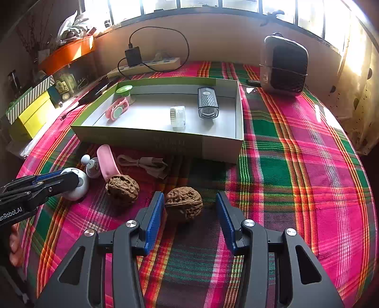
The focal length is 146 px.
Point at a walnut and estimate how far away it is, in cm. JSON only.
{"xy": [183, 206], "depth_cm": 10.3}
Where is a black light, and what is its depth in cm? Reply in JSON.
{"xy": [207, 101], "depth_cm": 18.5}
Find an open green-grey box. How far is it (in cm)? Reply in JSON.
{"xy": [141, 138], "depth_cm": 15.1}
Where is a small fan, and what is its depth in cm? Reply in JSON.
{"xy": [284, 66], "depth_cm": 19.6}
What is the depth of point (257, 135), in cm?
17.5
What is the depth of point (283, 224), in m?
0.102
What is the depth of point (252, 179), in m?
0.134
